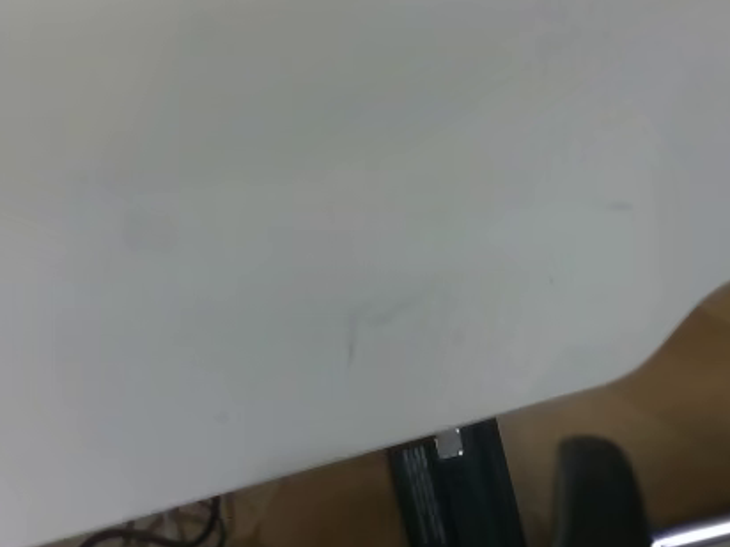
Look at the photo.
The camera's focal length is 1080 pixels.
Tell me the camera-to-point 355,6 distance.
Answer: 407 mm.
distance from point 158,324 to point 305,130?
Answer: 89 mm.
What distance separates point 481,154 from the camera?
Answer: 398 mm.
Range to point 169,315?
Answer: 397 mm.
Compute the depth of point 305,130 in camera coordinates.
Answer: 402 mm.
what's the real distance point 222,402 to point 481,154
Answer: 130 mm.
